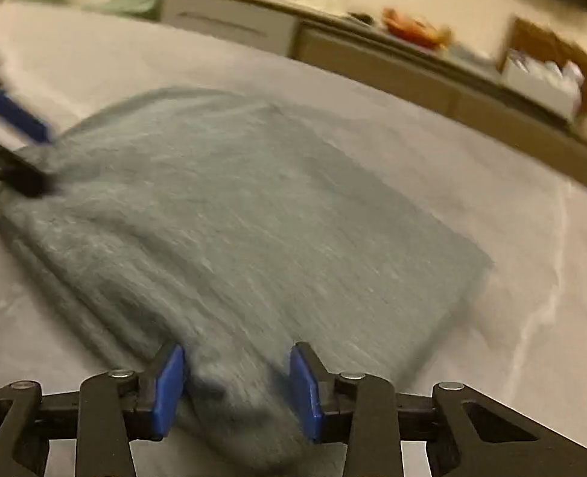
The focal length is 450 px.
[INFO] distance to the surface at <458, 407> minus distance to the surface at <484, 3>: -148 cm
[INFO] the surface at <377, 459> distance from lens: 7 cm
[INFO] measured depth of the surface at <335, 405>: 10 cm
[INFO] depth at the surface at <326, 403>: 10 cm
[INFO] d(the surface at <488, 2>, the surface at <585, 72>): 49 cm
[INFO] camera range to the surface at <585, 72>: 149 cm
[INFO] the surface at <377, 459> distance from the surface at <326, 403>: 3 cm
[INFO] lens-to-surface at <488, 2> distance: 156 cm
